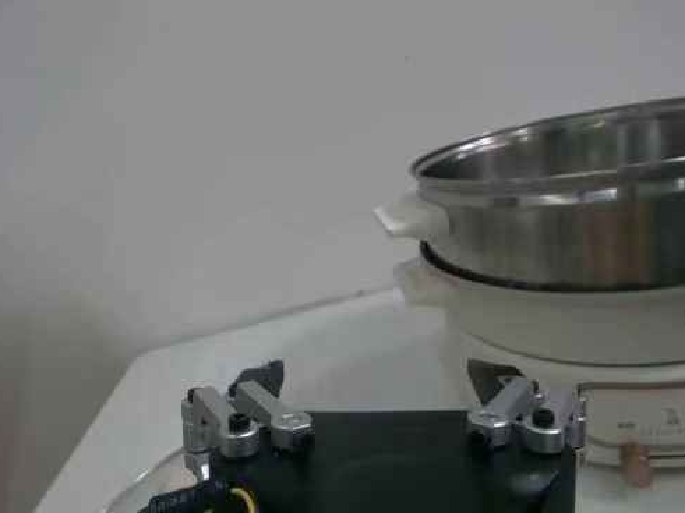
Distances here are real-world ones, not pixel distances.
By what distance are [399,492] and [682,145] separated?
0.46m

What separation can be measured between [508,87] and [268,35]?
1.117ft

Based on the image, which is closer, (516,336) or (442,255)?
(516,336)

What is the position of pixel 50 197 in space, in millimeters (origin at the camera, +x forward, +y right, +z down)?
(630, -397, -80)

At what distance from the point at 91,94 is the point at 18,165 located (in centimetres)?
13.8

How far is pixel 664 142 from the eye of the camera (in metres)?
0.43

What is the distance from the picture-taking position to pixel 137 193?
0.64 m

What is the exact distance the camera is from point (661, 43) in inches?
25.93

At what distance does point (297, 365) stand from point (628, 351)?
37.4 centimetres

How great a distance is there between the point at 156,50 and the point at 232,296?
34.7cm

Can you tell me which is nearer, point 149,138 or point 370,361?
point 370,361

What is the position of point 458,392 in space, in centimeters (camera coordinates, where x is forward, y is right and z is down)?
(44.2, 11.3, 13.3)

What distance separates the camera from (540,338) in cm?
29.8

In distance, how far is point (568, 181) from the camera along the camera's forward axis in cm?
25.1

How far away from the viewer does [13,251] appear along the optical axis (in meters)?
0.65

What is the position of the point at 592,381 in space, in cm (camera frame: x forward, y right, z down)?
(28.6, 16.0, 8.0)

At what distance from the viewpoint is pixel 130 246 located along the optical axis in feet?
2.17

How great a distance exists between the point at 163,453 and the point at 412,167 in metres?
0.37

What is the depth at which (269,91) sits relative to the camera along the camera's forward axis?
0.62 m

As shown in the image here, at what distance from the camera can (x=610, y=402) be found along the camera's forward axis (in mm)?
284

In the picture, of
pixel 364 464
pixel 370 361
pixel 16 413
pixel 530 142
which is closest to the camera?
pixel 364 464

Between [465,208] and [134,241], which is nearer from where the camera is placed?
[465,208]

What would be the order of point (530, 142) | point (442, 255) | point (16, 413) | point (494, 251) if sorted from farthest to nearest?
point (16, 413), point (530, 142), point (442, 255), point (494, 251)
